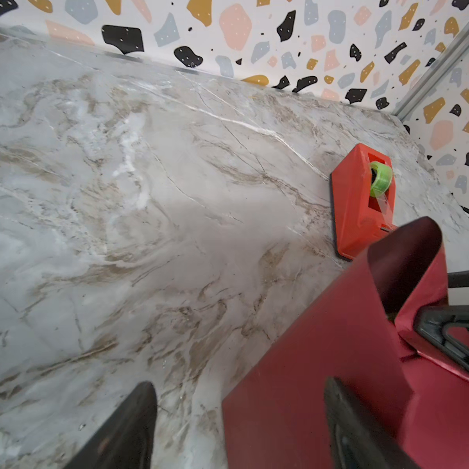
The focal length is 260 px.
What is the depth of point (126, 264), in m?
0.242
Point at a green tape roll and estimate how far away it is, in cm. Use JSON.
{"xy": [381, 170], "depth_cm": 34.0}
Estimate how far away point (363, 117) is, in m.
0.584
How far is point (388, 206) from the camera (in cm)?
32.9
